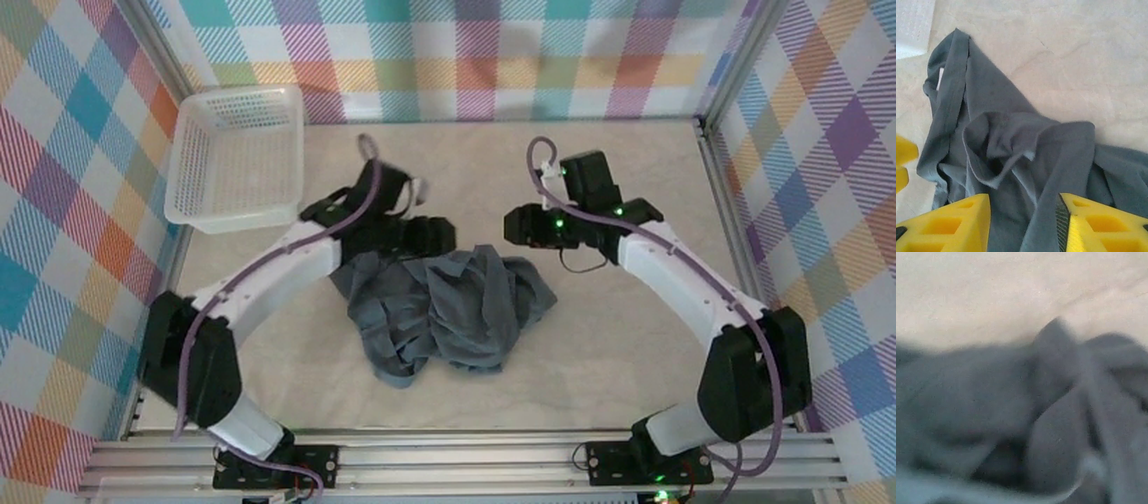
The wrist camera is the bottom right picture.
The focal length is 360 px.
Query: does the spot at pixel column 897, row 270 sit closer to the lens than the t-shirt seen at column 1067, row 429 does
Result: No.
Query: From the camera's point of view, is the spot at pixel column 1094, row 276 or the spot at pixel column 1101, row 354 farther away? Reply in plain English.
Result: Between the spot at pixel column 1094, row 276 and the spot at pixel column 1101, row 354, the one that lies farther from the camera is the spot at pixel column 1094, row 276.
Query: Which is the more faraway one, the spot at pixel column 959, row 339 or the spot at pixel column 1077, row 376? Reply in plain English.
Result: Of the spot at pixel column 959, row 339 and the spot at pixel column 1077, row 376, the camera is farther from the spot at pixel column 959, row 339.
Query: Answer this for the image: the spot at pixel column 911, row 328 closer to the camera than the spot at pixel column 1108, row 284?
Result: Yes.
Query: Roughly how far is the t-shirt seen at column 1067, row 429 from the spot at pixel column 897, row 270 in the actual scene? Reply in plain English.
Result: As the crow flies, the t-shirt seen at column 1067, row 429 to the spot at pixel column 897, row 270 is 14.6 cm.
